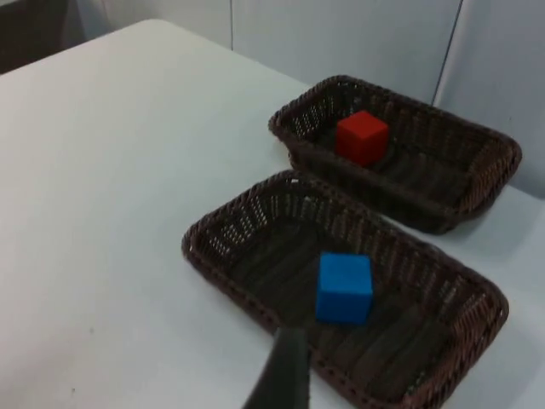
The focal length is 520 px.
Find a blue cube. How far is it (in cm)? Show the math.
Location: (345, 280)
Edge pixels: (342, 323), (347, 254)
Apparent span = √((347 - 342)² + (323 - 254)²) = 69 px
Physical span ≈ 7.0 cm
Depth = focal length · physical span / apparent span = 520 · 7.0 / 69 = 52.8 cm
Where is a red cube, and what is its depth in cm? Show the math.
Location: (362, 134)
Edge pixels: (335, 135), (386, 141)
Apparent span = √((386 - 335)² + (141 - 135)²) = 51 px
Physical span ≈ 6.7 cm
Depth = focal length · physical span / apparent span = 520 · 6.7 / 51 = 68.3 cm
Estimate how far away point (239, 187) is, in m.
0.69
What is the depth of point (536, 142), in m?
0.69
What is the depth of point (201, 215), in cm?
64.8
